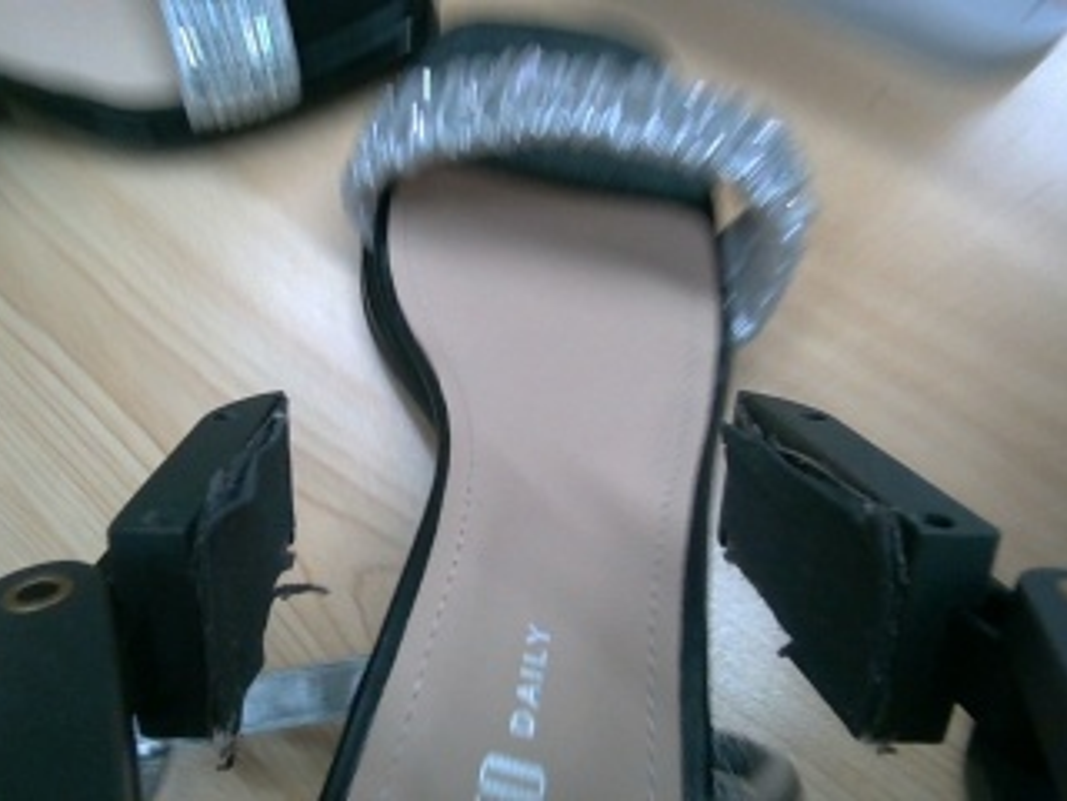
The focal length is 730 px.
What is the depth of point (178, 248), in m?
0.192
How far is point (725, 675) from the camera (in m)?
0.144
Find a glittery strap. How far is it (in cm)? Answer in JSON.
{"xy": [231, 38], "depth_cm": 18.0}
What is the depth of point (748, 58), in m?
0.206
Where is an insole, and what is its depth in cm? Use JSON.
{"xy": [551, 275], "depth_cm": 16.3}
